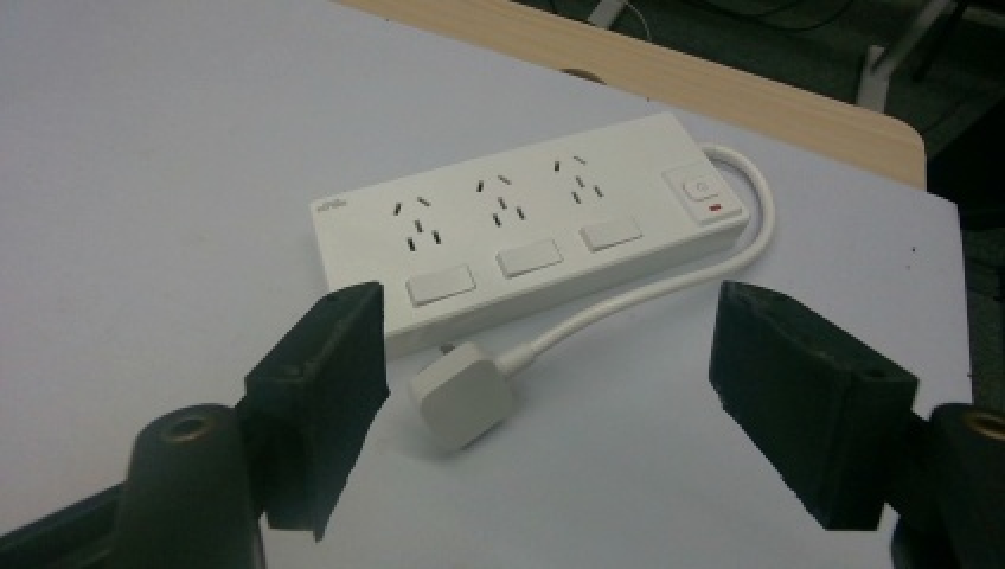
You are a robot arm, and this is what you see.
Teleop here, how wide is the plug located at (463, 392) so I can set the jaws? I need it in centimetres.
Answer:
3.5cm
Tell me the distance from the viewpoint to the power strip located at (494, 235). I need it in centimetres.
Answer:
25.2cm
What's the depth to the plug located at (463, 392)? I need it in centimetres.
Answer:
20.5cm
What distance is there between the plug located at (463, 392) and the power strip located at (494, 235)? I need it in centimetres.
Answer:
8.2cm
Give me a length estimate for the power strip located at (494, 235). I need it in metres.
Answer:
0.207m
